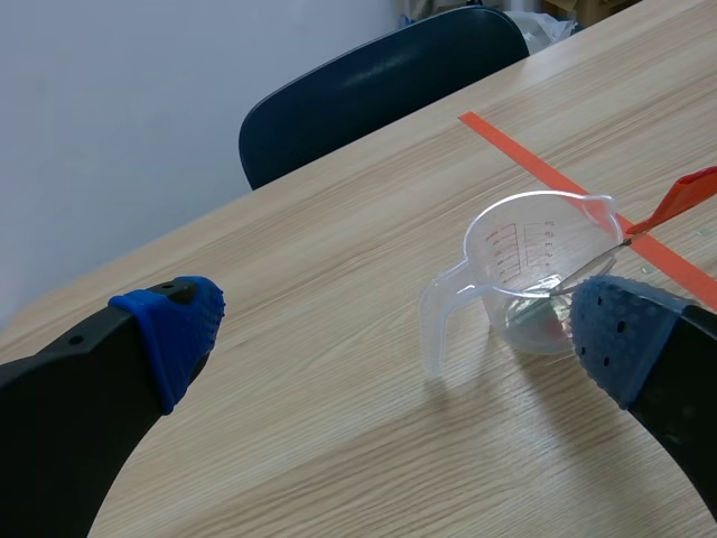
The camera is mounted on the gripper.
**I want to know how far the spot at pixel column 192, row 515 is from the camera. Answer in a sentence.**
The spot at pixel column 192, row 515 lies at roughly 12 inches from the camera.

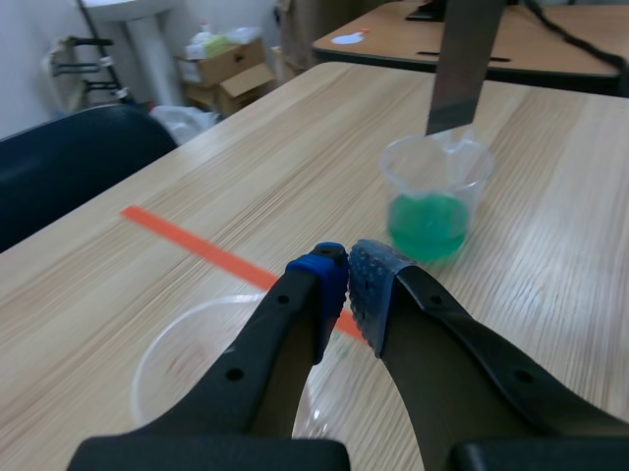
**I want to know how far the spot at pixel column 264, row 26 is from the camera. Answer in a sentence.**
The spot at pixel column 264, row 26 lies at roughly 99 inches from the camera.

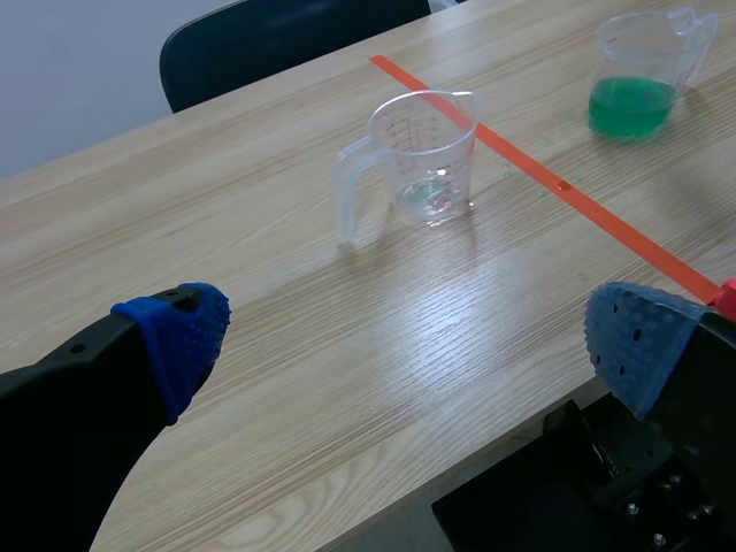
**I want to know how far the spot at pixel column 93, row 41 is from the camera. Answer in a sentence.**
The spot at pixel column 93, row 41 lies at roughly 32 inches from the camera.

